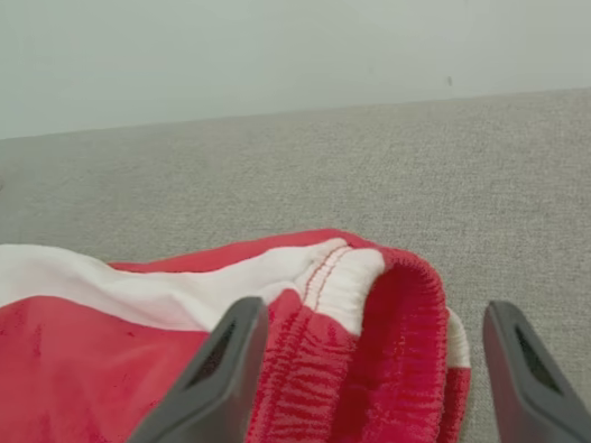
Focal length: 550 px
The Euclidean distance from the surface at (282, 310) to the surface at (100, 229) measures 20.1 cm.
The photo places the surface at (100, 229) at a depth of 31.2 cm.
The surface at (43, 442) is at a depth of 16.7 cm.
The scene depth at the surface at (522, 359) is 8.9 cm.
